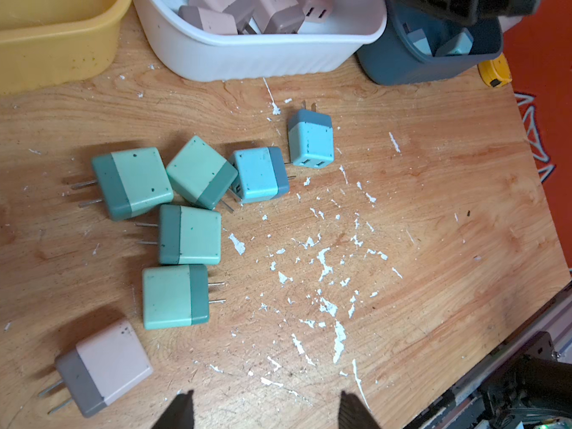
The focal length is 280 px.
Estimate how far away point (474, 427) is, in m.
0.365
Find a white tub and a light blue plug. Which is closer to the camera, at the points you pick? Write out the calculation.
White tub: pixel (205, 57), depth ~ 21.9 cm
Light blue plug: pixel (310, 125), depth ~ 27.8 cm
Comparison: 21.9 < 27.8
Closer: white tub
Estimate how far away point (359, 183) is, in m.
0.332
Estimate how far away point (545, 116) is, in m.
0.563
